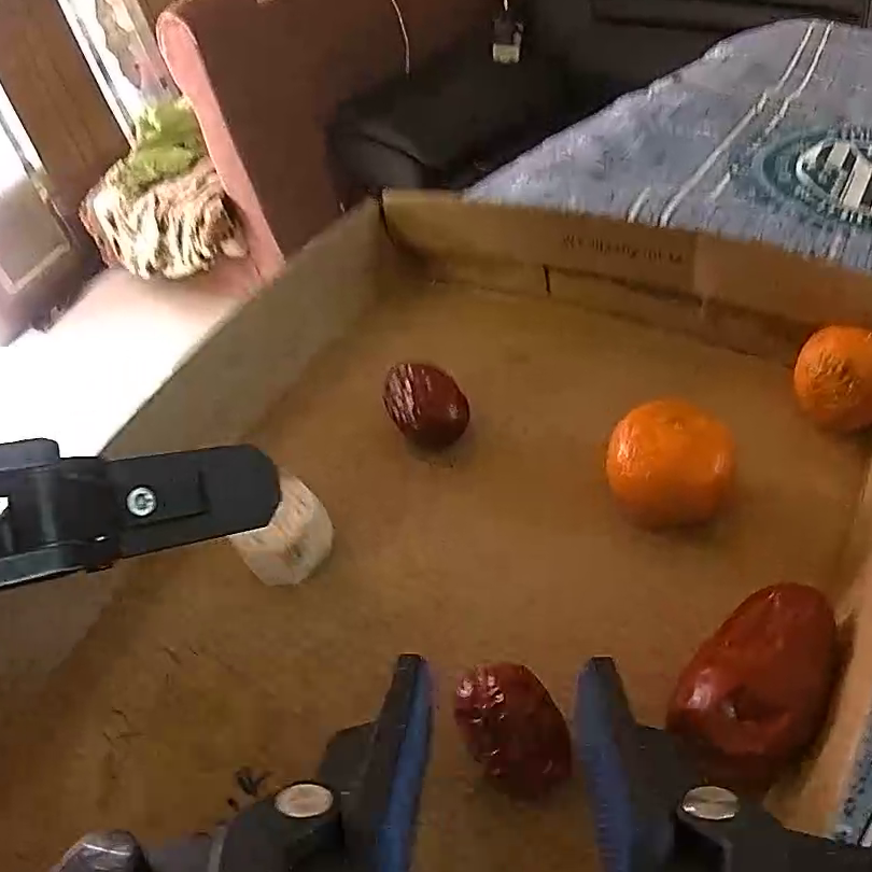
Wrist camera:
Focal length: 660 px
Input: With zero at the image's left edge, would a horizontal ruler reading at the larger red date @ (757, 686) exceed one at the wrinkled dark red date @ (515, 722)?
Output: yes
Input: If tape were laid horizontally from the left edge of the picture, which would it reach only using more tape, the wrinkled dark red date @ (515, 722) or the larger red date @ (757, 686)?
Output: the larger red date
